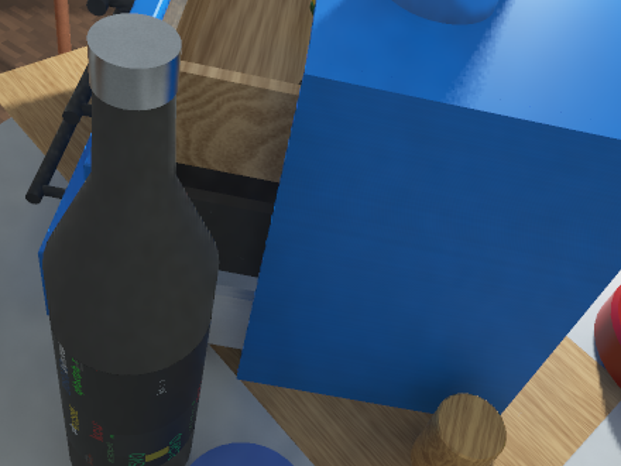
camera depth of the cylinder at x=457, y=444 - 43.6 cm.
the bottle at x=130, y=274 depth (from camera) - 28.4 cm.
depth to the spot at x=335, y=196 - 35.8 cm.
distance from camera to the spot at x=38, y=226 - 55.1 cm.
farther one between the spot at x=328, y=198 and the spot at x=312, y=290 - The spot at x=312, y=290.
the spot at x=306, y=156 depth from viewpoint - 34.0 cm.
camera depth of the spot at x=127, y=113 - 23.9 cm.
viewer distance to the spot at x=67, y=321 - 30.3 cm.
